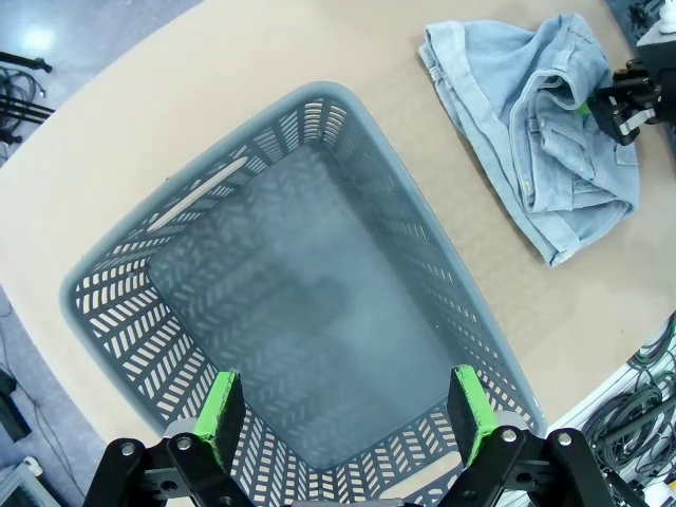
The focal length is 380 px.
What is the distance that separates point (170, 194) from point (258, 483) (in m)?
0.231

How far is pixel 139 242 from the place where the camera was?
241 millimetres

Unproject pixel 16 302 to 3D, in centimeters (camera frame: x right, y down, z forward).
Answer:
(-35.6, 5.1, 31.5)

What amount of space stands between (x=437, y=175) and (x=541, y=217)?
10.7 cm

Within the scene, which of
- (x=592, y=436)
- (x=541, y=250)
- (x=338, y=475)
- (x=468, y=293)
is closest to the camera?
(x=468, y=293)

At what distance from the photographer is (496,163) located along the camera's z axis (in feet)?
1.032

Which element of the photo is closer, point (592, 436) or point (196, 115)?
point (196, 115)

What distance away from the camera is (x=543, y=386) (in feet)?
1.244

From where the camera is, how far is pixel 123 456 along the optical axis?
0.080 m

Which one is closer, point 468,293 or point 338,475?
point 468,293

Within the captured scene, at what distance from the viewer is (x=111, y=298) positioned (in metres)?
0.252

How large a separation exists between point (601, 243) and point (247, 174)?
1.236 feet

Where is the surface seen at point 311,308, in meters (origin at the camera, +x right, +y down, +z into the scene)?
(-0.023, 0.047, 0.338)

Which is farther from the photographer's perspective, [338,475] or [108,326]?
[338,475]

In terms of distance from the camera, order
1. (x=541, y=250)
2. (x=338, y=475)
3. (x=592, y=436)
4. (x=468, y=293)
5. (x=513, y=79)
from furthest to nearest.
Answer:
(x=592, y=436) → (x=338, y=475) → (x=541, y=250) → (x=513, y=79) → (x=468, y=293)

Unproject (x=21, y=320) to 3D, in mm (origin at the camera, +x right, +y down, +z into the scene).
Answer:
(-353, 72, 318)

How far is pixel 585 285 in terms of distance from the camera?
0.364m

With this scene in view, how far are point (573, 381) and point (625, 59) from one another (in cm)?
40.4

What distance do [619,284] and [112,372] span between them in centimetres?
51.0

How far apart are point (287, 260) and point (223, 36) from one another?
0.702 ft

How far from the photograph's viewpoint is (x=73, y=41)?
1017mm

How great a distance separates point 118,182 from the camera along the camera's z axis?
1.012 ft

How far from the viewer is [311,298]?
0.336m
